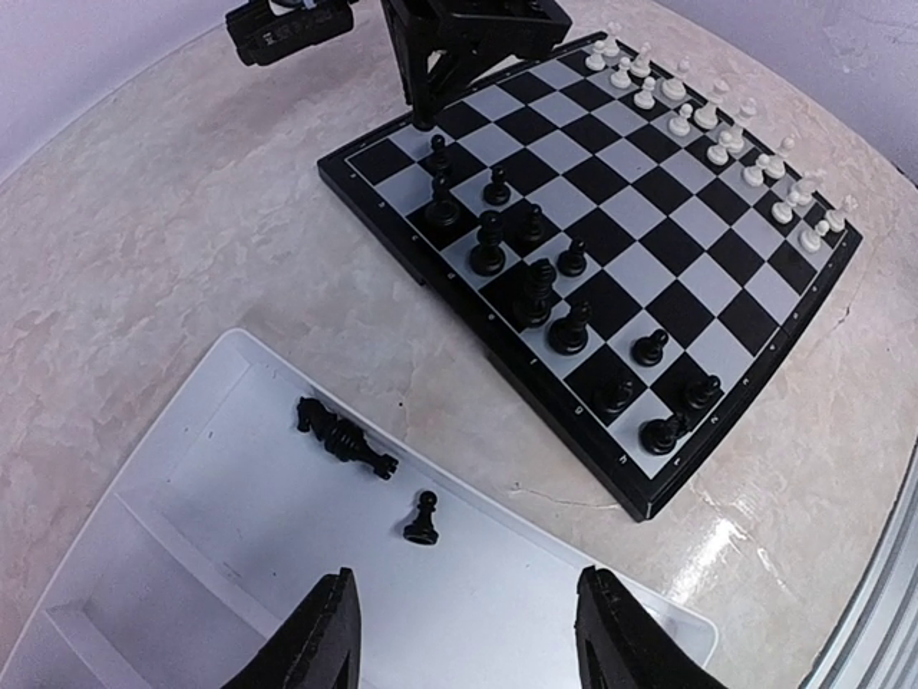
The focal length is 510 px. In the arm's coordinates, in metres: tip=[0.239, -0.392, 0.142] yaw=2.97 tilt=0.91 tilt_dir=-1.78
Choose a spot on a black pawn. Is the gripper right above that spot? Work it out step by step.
Black pawn: at (419, 531)
Where the gripper would land: (455, 586)
Offset right in the picture ≈ -0.016 m
Offset up in the picture ≈ 0.026 m
Picture right, in the arm's axes = (cos(yaw), sin(yaw)) = (cos(2.97), sin(2.97)) = (-0.985, 0.171)
Picture up, in the arm's axes = (-sin(yaw), cos(yaw)) = (-0.171, -0.985)
Move = offset right × picture right + offset up × picture up = -0.016 × (-0.985, 0.171) + 0.026 × (-0.171, -0.985) = (0.011, -0.028) m
Goal = tip + move = (0.239, -0.392) + (0.011, -0.028) = (0.250, -0.420) m
Length of the move = √(0.011² + (-0.028)²) = 0.030 m
Lined up (within 0.02 m)? 0.030 ≥ 0.02, so no
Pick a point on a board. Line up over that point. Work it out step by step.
Board: at (690, 257)
Where the gripper would land: (455, 586)
Offset right in the picture ≈ 0.140 m
Offset up in the picture ≈ 0.168 m
Picture right, in the arm's axes = (cos(yaw), sin(yaw)) = (cos(2.97), sin(2.97)) = (-0.985, 0.171)
Picture up, in the arm's axes = (-sin(yaw), cos(yaw)) = (-0.171, -0.985)
Move = offset right × picture right + offset up × picture up = 0.140 × (-0.985, 0.171) + 0.168 × (-0.171, -0.985) = (-0.167, -0.142) m
Goal = tip + move = (0.239, -0.392) + (-0.167, -0.142) = (0.072, -0.534) m
Length of the move = √((-0.167)² + (-0.142)²) = 0.219 m
Lined up already (within 0.02 m)? 0.219 ≥ 0.02, so no
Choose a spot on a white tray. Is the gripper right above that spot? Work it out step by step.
White tray: at (227, 513)
Where the gripper would land: (455, 586)
Offset right in the picture ≈ -0.112 m
Offset up in the picture ≈ 0.031 m
Picture right, in the arm's axes = (cos(yaw), sin(yaw)) = (cos(2.97), sin(2.97)) = (-0.985, 0.171)
Picture up, in the arm's axes = (-sin(yaw), cos(yaw)) = (-0.171, -0.985)
Move = offset right × picture right + offset up × picture up = -0.112 × (-0.985, 0.171) + 0.031 × (-0.171, -0.985) = (0.105, -0.050) m
Goal = tip + move = (0.239, -0.392) + (0.105, -0.050) = (0.344, -0.442) m
Length of the move = √(0.105² + (-0.050)²) = 0.116 m
Lined up (within 0.02 m)? 0.116 ≥ 0.02, so no
